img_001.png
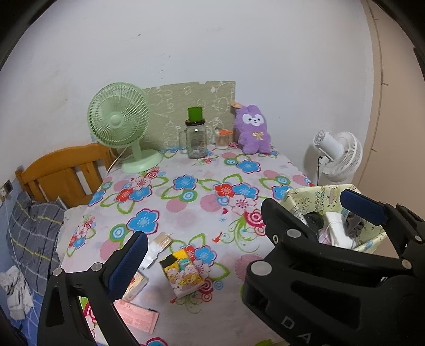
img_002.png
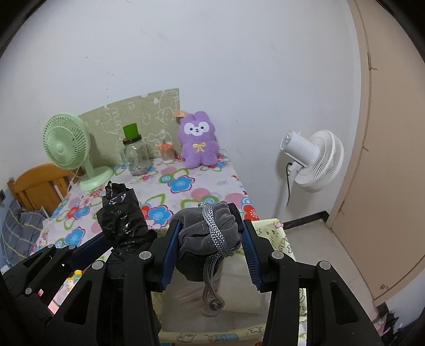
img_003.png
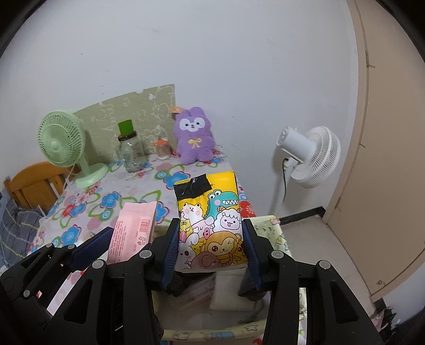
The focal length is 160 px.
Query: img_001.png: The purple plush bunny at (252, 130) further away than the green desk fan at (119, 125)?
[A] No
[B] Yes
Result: B
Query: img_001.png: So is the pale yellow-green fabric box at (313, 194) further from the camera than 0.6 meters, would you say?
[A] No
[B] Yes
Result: A
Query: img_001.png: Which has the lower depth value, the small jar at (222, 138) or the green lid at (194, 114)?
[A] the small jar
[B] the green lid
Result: B
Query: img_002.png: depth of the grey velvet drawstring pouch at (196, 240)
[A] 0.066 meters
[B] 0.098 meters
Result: B
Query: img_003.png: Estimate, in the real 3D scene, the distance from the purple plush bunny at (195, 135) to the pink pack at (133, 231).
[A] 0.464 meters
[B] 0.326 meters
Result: A
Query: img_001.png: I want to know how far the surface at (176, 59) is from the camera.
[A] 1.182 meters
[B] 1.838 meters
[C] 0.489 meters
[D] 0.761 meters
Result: C
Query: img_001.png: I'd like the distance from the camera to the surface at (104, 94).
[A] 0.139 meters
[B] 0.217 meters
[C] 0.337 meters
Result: C
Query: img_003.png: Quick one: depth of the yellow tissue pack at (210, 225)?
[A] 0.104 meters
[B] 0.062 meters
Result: A
